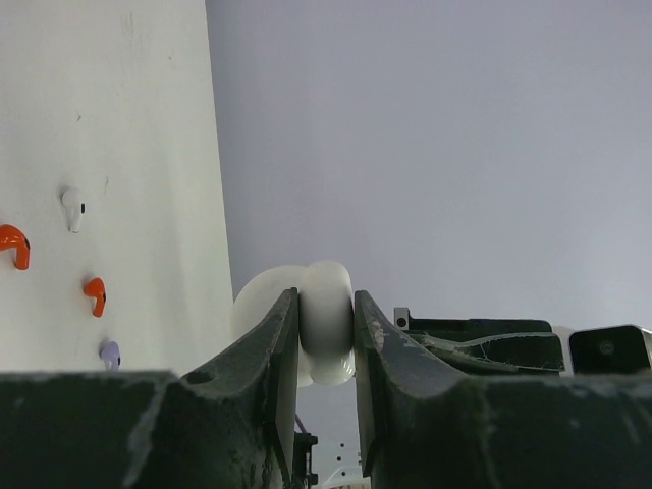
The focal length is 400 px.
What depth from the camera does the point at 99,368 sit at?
320 mm

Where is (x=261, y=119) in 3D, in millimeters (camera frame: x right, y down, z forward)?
(-134, -234, 750)

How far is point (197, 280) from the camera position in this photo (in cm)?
56.2

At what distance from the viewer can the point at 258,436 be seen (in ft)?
0.207

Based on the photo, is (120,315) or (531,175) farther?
(531,175)

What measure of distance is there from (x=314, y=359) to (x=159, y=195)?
37.4 centimetres

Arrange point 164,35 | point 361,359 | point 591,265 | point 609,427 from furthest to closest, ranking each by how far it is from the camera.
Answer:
point 591,265, point 164,35, point 361,359, point 609,427

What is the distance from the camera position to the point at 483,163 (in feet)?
2.502

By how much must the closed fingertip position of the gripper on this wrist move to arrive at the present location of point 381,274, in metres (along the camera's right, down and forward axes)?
(0.102, 0.043, 0.657)

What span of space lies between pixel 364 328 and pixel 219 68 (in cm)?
74.4

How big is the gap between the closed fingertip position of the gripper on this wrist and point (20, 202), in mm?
221

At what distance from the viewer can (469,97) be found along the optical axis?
0.740 meters

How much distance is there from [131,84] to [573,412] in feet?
1.506

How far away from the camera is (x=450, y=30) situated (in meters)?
0.717

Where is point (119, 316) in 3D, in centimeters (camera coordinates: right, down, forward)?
(-19.1, 6.5, 35.5)

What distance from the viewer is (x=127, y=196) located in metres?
0.379

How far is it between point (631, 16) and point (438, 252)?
54.3 centimetres

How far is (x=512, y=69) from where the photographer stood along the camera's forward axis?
729 millimetres

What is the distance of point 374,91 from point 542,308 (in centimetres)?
55.7

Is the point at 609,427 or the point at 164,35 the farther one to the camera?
the point at 164,35

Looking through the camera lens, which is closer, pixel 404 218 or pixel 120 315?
pixel 120 315

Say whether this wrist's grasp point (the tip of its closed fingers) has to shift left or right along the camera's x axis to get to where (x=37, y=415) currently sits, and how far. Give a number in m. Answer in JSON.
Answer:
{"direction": "left", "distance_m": 0.022}

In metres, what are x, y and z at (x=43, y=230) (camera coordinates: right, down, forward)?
(-0.195, -0.009, 0.265)

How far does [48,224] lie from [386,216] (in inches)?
23.53

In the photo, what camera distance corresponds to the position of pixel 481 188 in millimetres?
772

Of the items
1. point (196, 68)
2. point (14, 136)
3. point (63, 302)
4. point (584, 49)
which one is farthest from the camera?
point (584, 49)

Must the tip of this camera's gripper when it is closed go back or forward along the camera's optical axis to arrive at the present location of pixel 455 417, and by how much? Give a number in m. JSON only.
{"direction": "back", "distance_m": 0.106}
